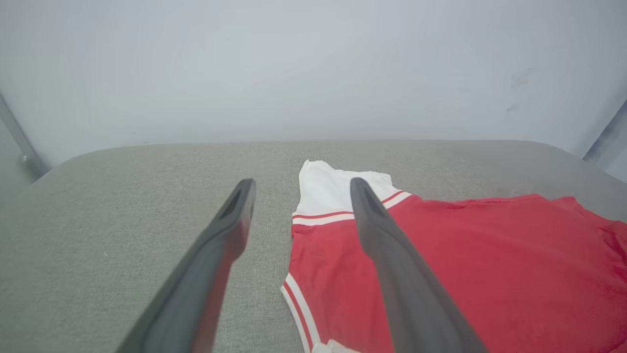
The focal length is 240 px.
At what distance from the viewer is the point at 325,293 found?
0.708ft

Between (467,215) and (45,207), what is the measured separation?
1.831ft

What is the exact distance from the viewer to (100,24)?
0.49 meters

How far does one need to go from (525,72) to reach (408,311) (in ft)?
3.04

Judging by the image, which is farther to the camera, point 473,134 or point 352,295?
point 473,134

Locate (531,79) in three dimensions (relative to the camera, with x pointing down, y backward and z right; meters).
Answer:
(-0.264, -0.704, 0.658)

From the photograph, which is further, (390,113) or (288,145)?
(390,113)

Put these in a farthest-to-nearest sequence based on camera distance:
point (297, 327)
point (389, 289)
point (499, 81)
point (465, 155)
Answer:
point (499, 81), point (465, 155), point (297, 327), point (389, 289)

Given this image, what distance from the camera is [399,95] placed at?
2.207 feet

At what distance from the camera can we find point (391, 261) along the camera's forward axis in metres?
0.07

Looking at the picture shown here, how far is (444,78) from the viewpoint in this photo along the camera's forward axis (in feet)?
2.18

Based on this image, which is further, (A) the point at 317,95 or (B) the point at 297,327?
(A) the point at 317,95

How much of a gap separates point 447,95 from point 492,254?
1.825 feet

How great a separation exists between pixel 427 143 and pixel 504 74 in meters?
0.42

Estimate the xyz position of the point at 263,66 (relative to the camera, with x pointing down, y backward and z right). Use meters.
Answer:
(-0.244, -0.581, -0.121)

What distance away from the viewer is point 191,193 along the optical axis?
32.6cm

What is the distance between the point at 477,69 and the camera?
664 millimetres

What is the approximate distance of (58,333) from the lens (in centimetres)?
18.1

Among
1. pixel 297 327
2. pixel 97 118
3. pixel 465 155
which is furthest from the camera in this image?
pixel 97 118

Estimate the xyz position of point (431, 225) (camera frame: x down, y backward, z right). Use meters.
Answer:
(0.072, -0.296, 0.146)

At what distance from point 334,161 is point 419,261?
1.159ft

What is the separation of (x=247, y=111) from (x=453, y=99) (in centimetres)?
59.0

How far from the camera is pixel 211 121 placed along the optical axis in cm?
64.0
